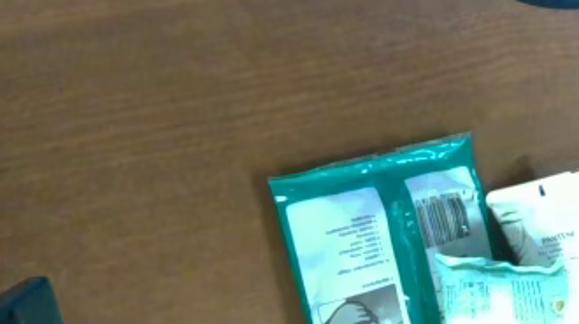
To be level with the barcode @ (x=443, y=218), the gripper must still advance 233 mm.
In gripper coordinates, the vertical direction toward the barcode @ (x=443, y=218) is down.
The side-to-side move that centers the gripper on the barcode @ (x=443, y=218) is 64 mm to the right.
